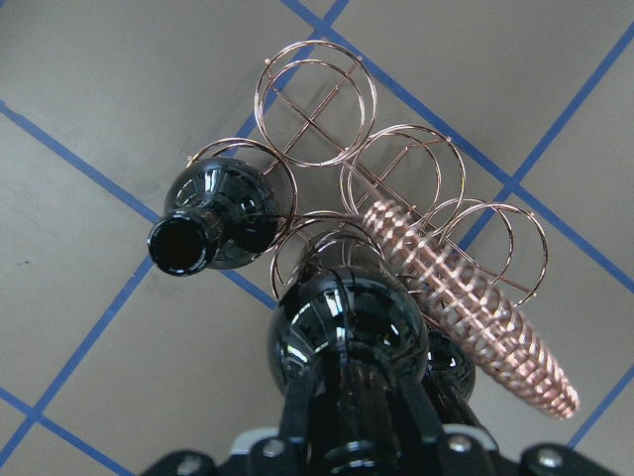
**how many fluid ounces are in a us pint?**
16 fluid ounces

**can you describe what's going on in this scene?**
a gripper at the bottom of the view is at a dark glossy bottle, above a copper-coloured wire rack with round rings and a coiled handle. other dark bottles are in the rack, and it all sits on a grey surface with crossing blue lines.

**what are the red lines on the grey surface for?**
the lines on the surface are actually blue, not red, and the photo doesn't show what they're for.

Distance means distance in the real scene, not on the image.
**Work out how far pixel x=245, y=374 is from pixel x=200, y=41. Use a full sentence.**
The vector from pixel x=245, y=374 to pixel x=200, y=41 has a length of 32.8 centimeters.

**distance from camera to the held bottle at x=348, y=338? Use a full sentence.**
In this image, the depth of the held bottle at x=348, y=338 is roughly 17.9 centimeters.

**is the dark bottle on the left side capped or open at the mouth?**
looks open, no cap

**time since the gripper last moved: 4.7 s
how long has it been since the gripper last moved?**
4.7 seconds

**Distance of pixel x=506, y=178 relative to pixel x=27, y=100? Tell me briefly.**
Straight-line distance, pixel x=27, y=100 to pixel x=506, y=178: 46.4 centimeters.

**If you stretched a string from the held bottle at x=348, y=338 straight to pixel x=433, y=157, how long would it be? Use a full sentence.**
The distance from the held bottle at x=348, y=338 to pixel x=433, y=157 is 31.1 centimeters.

